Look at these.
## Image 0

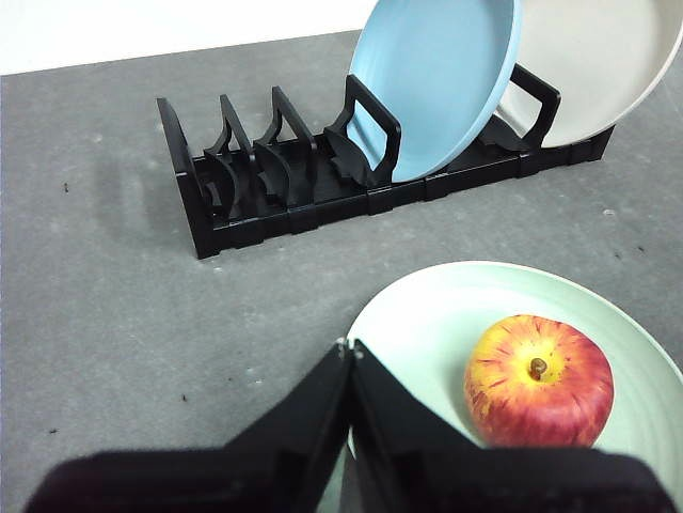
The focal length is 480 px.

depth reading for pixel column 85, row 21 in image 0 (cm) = 60.2
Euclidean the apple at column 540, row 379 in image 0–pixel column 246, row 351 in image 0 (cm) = 18.0
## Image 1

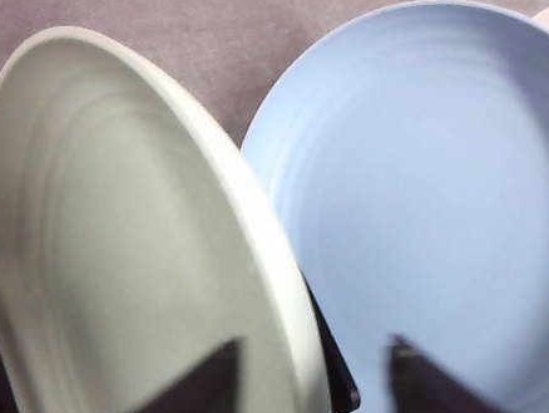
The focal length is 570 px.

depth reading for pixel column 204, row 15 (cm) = 40.8
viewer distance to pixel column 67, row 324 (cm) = 22.8
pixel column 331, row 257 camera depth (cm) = 27.9
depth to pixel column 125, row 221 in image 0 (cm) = 41.2
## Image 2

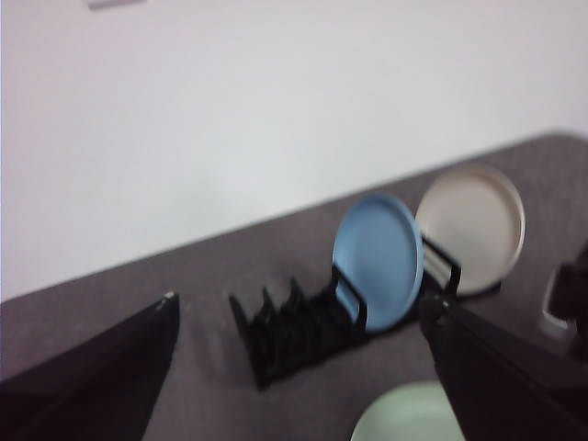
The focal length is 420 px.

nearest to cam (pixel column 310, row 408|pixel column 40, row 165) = pixel column 310, row 408
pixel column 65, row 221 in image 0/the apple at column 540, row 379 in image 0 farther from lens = pixel column 65, row 221 in image 0
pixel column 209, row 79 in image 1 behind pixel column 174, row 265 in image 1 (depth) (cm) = 20.6
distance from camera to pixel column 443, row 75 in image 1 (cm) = 23.9
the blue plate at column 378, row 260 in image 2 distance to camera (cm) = 62.5
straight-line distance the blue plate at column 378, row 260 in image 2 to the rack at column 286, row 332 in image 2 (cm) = 17.5
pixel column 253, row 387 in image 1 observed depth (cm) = 13.5
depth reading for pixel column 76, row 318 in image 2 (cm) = 74.3
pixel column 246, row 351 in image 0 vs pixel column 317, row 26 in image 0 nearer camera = pixel column 246, row 351 in image 0
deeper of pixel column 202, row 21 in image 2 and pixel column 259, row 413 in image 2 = pixel column 202, row 21 in image 2
